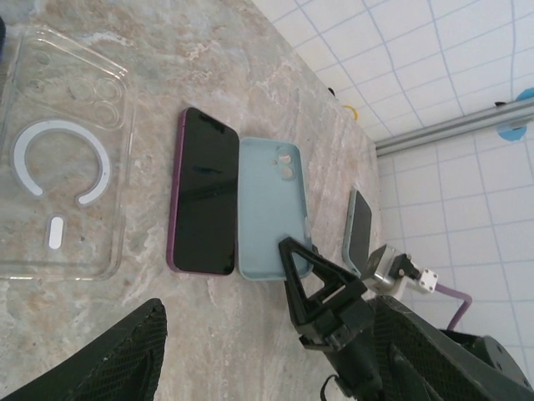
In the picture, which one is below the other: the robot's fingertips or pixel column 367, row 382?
Pixel column 367, row 382 appears below the robot's fingertips in the picture.
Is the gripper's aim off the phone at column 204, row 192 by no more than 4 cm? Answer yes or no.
No
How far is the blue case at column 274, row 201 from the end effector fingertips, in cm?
The distance from the fingertips to the blue case at column 274, row 201 is 25.7 cm.
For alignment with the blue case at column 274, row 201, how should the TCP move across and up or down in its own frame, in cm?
Aligning the claw with the blue case at column 274, row 201 in the gripper frame takes 0.7 cm to the right and 8.8 cm down.
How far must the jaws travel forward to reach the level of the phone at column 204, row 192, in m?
The fingertips would draw level with the phone at column 204, row 192 after a forward move of 0.190 m.
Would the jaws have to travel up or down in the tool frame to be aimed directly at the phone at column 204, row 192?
In the tool frame, the vertical direction toward the phone at column 204, row 192 is down.
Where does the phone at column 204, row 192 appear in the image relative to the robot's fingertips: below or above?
The phone at column 204, row 192 appears above the robot's fingertips in the image.
